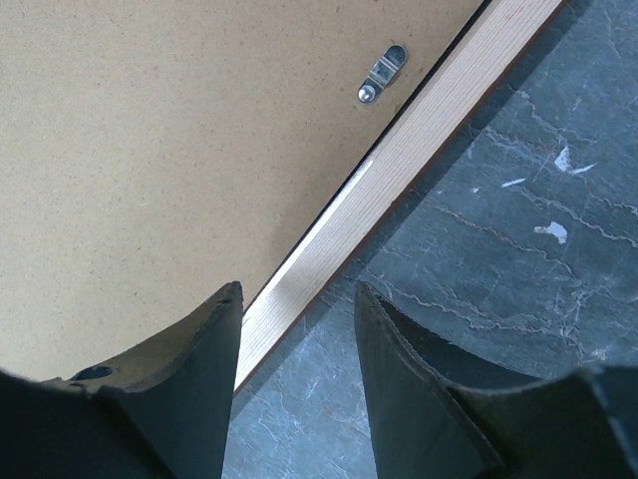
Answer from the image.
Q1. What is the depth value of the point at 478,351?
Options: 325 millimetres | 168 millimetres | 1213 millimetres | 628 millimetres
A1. 168 millimetres

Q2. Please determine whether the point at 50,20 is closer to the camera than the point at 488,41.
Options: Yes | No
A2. No

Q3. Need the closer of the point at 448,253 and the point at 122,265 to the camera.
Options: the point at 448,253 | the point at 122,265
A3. the point at 448,253

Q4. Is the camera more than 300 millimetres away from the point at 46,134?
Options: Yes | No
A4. No

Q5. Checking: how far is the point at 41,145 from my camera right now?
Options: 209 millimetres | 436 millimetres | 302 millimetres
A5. 209 millimetres

